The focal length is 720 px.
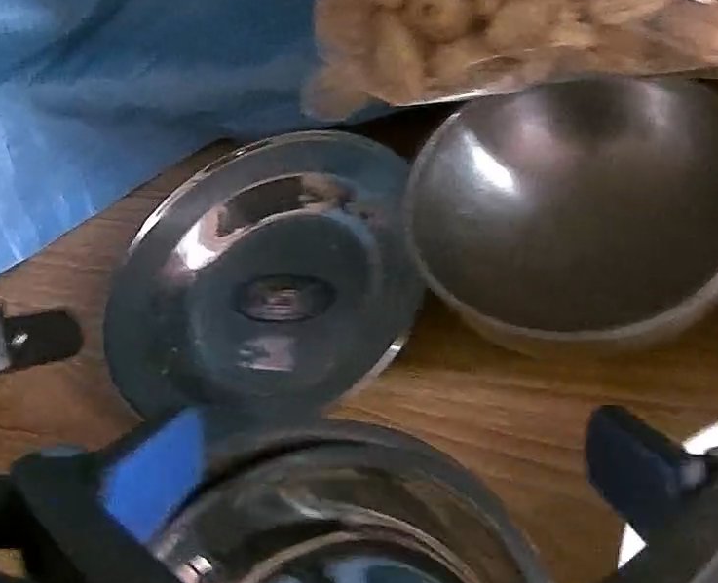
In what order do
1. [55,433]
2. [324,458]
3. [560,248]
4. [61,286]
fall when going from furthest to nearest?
1. [61,286]
2. [55,433]
3. [560,248]
4. [324,458]

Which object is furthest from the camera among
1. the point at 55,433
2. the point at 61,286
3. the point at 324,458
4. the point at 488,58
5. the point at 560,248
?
the point at 61,286

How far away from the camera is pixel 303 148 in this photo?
337mm

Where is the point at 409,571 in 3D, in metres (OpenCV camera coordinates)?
(0.015, 0.088, 0.214)

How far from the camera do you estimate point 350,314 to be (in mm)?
300

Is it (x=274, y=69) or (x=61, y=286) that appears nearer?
(x=274, y=69)

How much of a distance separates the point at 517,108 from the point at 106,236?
0.822 ft

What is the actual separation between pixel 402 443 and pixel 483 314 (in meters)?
0.05

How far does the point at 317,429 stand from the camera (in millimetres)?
240

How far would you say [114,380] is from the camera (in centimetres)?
29.6

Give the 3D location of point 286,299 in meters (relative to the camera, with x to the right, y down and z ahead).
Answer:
(-0.032, 0.004, 0.318)

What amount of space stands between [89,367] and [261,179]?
0.13 m

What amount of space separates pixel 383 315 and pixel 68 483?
204 millimetres

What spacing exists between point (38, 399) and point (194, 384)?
4.09 inches

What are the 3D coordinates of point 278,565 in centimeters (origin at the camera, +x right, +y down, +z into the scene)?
(-2.8, 9.5, 23.4)

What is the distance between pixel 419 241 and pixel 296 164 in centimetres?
11.4

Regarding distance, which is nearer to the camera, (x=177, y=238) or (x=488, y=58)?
(x=488, y=58)

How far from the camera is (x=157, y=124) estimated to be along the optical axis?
38.3 centimetres

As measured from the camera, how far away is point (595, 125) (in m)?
0.25

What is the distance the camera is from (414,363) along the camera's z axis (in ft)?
0.91

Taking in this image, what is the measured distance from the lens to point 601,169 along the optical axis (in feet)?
0.83

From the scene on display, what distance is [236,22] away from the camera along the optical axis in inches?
13.21

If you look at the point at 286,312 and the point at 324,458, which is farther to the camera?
the point at 286,312
